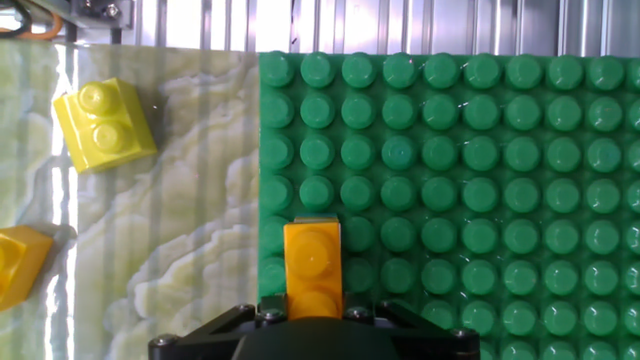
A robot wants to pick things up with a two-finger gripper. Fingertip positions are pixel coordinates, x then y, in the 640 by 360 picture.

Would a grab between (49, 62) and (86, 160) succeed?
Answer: No

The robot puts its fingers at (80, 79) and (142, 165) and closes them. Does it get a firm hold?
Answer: Yes

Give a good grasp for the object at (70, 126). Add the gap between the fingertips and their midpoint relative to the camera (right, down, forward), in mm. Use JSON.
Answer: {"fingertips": [[99, 73], [121, 175]], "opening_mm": 87, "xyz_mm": [-177, -43, 376]}

